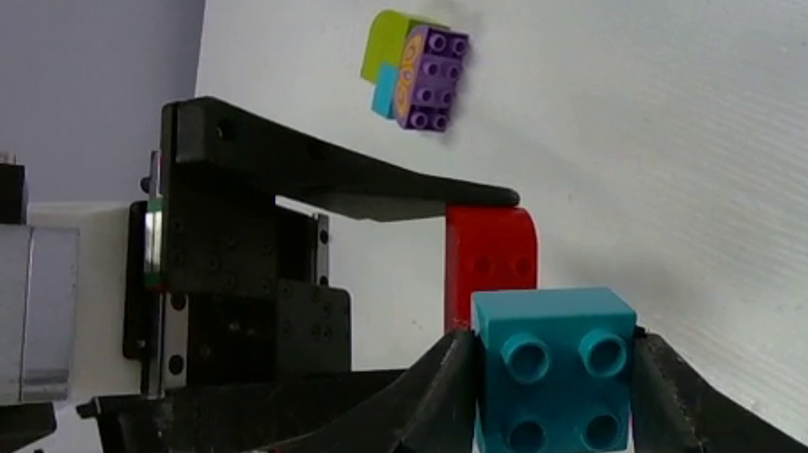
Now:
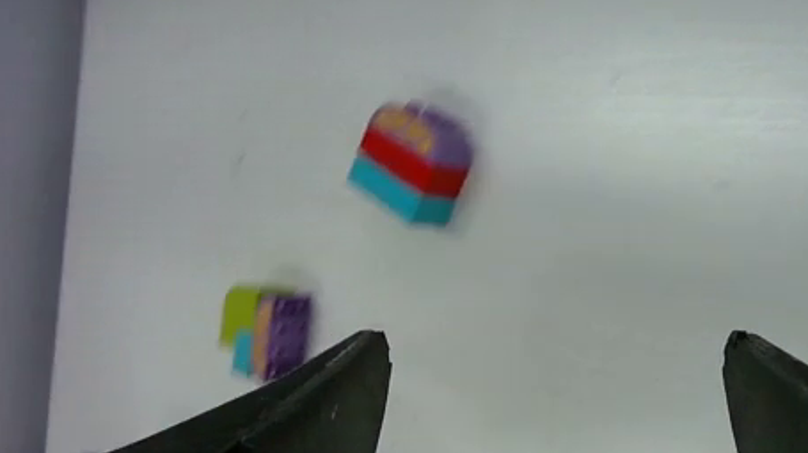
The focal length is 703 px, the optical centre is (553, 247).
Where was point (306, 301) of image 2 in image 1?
[463, 39]
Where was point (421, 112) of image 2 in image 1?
out of view
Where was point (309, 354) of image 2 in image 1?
[459, 103]
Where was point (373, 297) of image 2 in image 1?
[544, 44]
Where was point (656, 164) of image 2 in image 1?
out of view
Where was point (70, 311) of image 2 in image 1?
[214, 28]
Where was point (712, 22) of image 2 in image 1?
out of view
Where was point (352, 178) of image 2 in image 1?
out of view
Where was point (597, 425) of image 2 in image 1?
out of view
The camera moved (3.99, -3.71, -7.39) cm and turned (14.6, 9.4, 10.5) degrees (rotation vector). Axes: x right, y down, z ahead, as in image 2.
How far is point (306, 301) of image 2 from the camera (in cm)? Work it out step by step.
In image 1: (463, 39)
Lens distortion: small
Corrected for the turn = (463, 39) rotated by (-14.6, -9.4, -10.5) degrees = (327, 249)
Shift in y = 249 - 301 = -52 px
Pixels from centre = 249 - 247 = 2 px
Depth = (focal length * move down - pixels from centre * move ahead) / shift = (703 * (-3.71) - 2 * (-7.39)) / (-52) = (-2608.13 - (-14.78)) / (-52) = -2593.35 / (-52) = 49.9 cm
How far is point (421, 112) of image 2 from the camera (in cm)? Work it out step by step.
In image 1: out of view, so can't triangulate
Depth: about 41.7 cm
